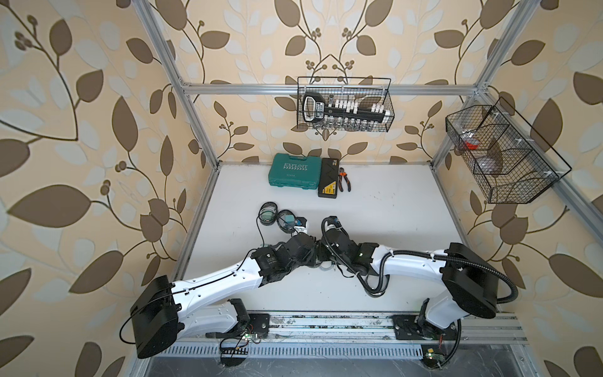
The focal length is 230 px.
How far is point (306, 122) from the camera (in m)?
0.920
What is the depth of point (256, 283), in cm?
53.0
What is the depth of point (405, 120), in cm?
105.7
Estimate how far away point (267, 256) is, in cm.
57.5
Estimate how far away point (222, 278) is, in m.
0.488
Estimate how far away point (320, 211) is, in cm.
107.5
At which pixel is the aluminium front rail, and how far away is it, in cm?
(282, 324), 76.6 cm
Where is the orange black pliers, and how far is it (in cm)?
(342, 174), 116.9 cm
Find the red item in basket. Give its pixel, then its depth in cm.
(471, 141), 81.2 cm
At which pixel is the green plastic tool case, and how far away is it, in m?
(287, 171), 1.142 m
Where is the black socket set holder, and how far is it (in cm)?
(315, 108), 86.0 cm
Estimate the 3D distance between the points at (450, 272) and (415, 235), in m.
0.562
